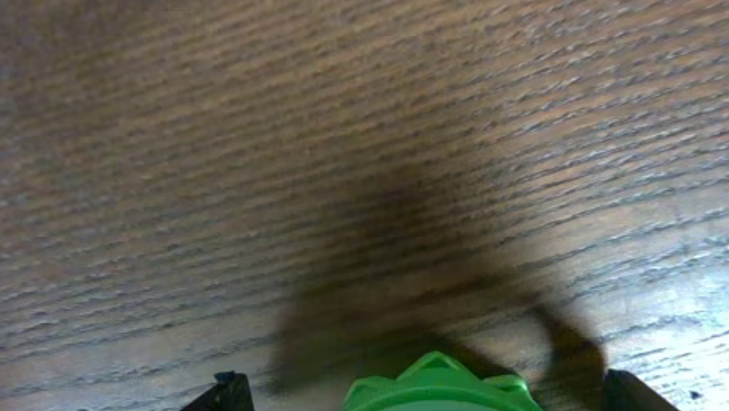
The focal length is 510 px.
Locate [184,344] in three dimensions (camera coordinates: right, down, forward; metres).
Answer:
(-0.037, 0.028, 0.107)

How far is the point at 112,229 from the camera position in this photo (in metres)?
0.106

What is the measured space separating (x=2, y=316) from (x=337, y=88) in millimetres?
85

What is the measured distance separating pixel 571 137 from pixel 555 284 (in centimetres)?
2.8

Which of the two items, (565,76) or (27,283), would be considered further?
(27,283)

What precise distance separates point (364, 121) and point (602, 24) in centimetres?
4.6

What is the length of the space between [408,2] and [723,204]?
69 millimetres

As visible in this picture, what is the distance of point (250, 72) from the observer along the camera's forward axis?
9.8 cm

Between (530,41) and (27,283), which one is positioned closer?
(530,41)

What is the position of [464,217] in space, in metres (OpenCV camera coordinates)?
(0.019, 0.002, 0.095)

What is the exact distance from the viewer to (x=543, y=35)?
3.50 inches

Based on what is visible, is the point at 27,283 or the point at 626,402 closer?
the point at 626,402

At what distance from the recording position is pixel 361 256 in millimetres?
99

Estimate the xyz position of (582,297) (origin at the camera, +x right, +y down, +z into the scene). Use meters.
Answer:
(0.042, 0.018, 0.093)

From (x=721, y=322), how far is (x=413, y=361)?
0.060m

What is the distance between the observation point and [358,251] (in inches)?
3.90

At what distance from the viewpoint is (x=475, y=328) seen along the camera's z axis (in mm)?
97

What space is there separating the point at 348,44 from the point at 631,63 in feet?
0.168

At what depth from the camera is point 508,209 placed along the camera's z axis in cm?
9.4

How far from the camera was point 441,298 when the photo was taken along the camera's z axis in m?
0.098

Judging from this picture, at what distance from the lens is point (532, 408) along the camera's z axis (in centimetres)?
8.8
